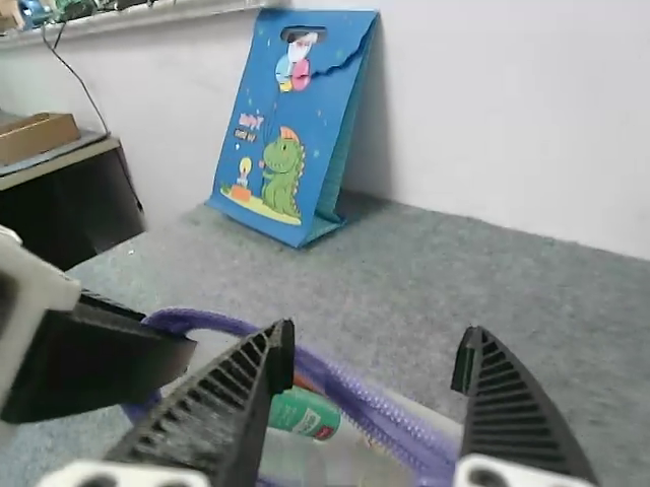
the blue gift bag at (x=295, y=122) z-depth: 546 mm
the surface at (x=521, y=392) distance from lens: 93 mm
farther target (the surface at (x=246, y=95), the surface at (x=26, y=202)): the surface at (x=26, y=202)
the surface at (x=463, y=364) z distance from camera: 109 mm
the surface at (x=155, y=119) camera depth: 996 mm
